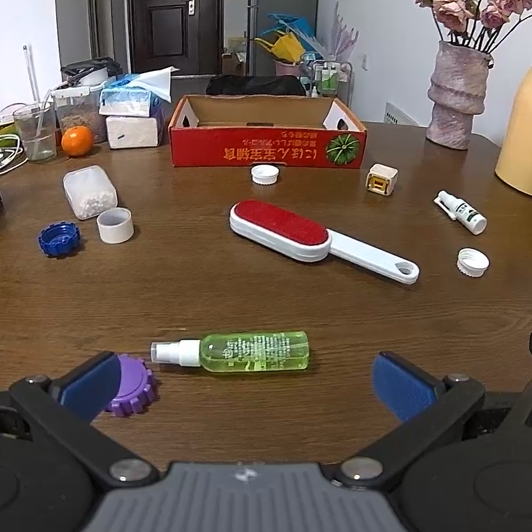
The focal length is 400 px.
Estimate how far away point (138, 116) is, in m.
0.684
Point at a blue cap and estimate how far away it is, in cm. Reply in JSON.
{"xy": [60, 240], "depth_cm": 46.1}
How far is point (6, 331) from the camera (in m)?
0.348
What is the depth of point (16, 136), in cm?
72.9
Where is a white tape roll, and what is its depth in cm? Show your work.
Pixel: (115, 225)
Opposite edges: (98, 230), (133, 222)
Apparent size = √((133 - 98)² + (230 - 222)²) = 36 px
Actual size ≈ 4.5 cm
Distance from the camera = focal length × actual size / apparent size = 400 × 4.5 / 36 = 50.0 cm
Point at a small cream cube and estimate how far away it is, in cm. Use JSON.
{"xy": [381, 179], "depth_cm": 57.6}
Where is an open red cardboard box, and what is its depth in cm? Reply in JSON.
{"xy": [266, 146], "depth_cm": 63.2}
